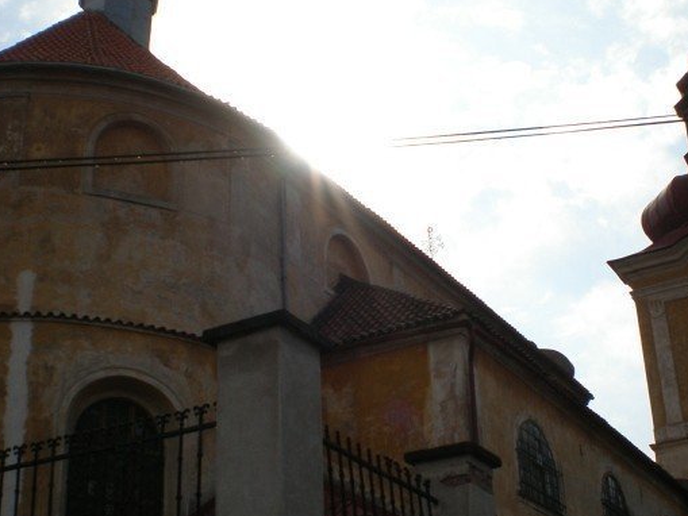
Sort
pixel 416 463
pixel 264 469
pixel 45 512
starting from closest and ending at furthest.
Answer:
pixel 264 469 < pixel 416 463 < pixel 45 512

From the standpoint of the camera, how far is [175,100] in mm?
17665

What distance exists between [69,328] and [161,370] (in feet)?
4.14

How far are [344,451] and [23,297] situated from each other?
7.63 m

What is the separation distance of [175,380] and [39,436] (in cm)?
194

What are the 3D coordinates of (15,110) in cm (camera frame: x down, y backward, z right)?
(-199, -1678, -443)

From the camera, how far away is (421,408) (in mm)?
16489

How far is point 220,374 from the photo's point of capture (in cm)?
853

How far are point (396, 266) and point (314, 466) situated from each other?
1419cm

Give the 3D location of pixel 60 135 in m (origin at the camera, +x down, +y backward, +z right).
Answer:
(-1.65, -16.76, -3.82)

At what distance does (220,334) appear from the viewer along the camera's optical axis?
8.61 metres

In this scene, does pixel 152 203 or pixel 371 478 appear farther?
pixel 152 203

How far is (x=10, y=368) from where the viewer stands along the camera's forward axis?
586 inches

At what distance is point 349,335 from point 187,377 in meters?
2.74

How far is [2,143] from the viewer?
16.6 m

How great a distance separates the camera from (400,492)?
1003cm

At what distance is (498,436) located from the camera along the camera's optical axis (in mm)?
17211

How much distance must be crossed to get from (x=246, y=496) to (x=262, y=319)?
3.96 ft

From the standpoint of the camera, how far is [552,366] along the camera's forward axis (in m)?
27.5

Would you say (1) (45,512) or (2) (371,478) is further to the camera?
(1) (45,512)

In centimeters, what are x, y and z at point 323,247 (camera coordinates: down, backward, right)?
(-16, -1968, -32)

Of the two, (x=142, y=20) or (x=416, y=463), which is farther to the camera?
(x=142, y=20)

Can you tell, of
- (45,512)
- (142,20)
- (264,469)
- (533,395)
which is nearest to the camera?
(264,469)
